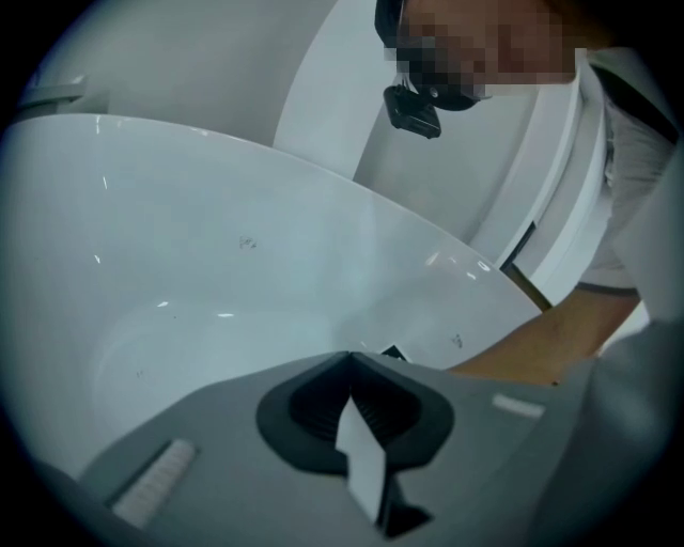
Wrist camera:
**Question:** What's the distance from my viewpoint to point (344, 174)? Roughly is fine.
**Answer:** about 35 cm

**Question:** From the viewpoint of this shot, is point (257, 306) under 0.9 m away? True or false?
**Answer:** true

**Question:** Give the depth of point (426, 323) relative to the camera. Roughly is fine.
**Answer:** about 43 cm

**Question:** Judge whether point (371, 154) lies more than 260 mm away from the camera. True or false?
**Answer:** true

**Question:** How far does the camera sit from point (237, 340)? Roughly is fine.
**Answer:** about 34 cm

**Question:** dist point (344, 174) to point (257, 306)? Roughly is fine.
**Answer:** about 40 cm

